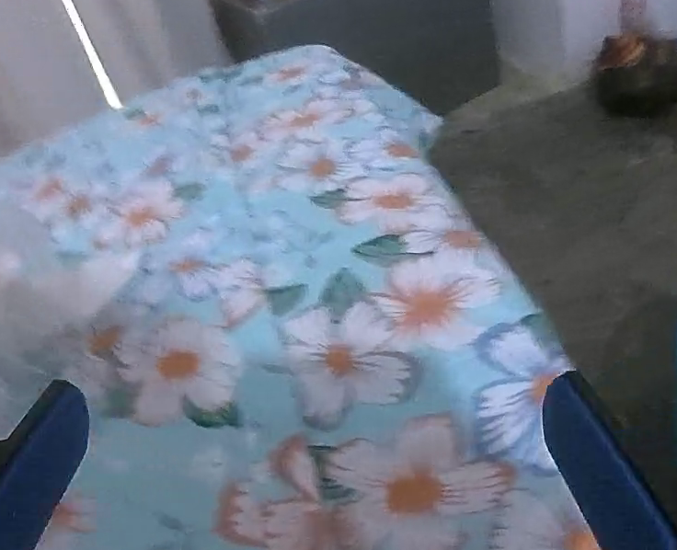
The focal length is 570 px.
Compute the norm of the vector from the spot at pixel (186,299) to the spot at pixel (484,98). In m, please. Close to 1.185m.
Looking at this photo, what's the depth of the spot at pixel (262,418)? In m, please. 0.240m or so.
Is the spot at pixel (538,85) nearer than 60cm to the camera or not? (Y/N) N.
